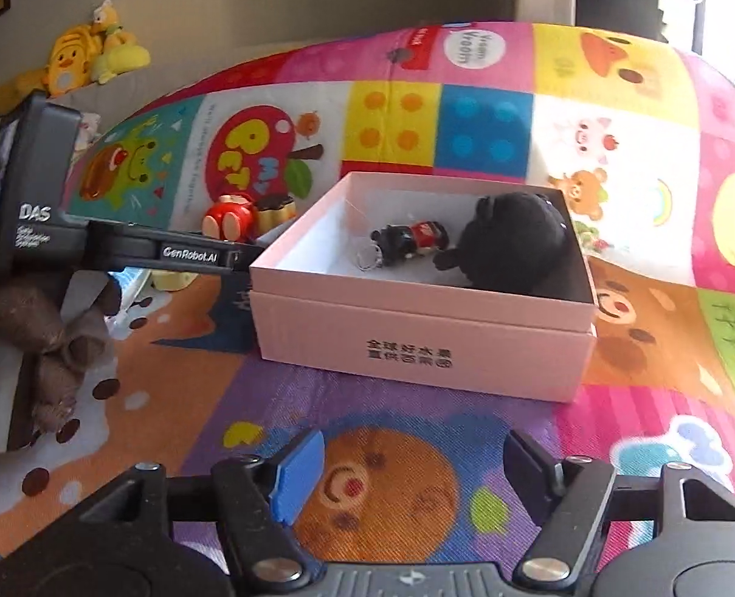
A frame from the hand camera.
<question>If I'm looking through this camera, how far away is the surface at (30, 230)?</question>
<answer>16.2cm</answer>
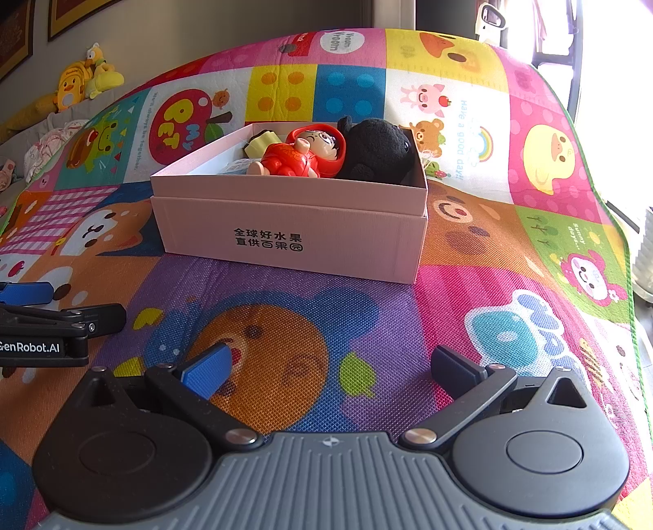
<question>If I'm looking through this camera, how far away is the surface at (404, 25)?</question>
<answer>50.1cm</answer>
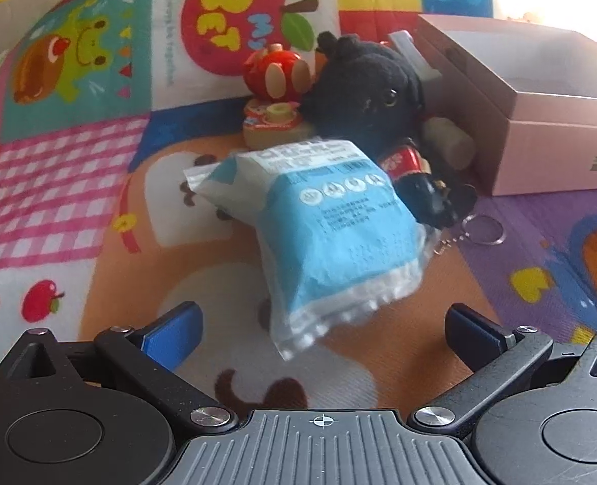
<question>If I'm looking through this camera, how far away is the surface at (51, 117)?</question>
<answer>33.0cm</answer>
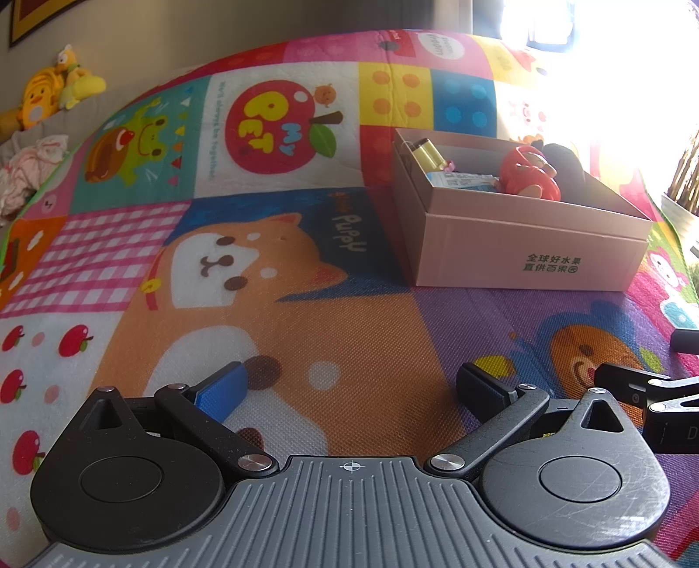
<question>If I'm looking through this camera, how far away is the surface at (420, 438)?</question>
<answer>12.9cm</answer>
